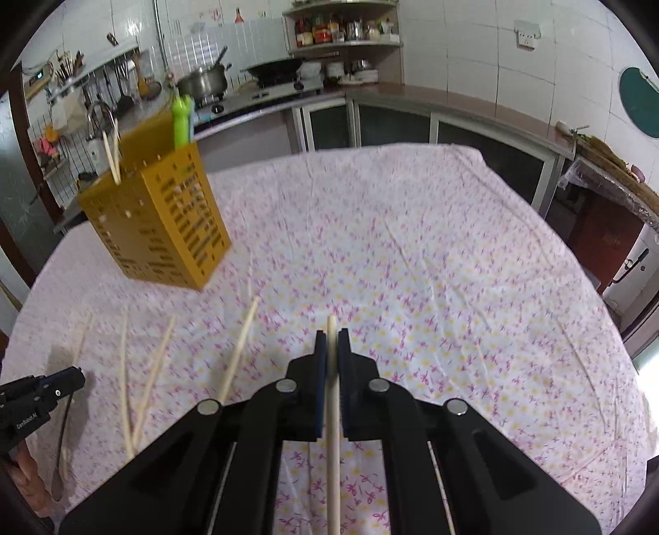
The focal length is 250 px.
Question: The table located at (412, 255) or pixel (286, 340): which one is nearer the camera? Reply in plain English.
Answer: In the depth comparison of the table located at (412, 255) and pixel (286, 340), the closer one is pixel (286, 340).

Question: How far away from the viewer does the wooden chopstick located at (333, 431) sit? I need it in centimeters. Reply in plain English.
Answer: The camera sees the wooden chopstick located at (333, 431) at a depth of 10.4 cm.

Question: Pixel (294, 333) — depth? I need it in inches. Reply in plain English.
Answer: The estimated depth of pixel (294, 333) from the camera is 7.4 in.

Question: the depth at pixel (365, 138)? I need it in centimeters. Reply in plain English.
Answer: The z-distance from the camera to pixel (365, 138) is 125.1 cm.

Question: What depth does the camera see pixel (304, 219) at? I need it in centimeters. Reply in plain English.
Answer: Looking through the camera, pixel (304, 219) is about 28.9 cm away.

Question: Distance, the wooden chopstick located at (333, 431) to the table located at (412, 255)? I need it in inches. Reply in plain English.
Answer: The distance from the wooden chopstick located at (333, 431) to the table located at (412, 255) is 6.8 in.

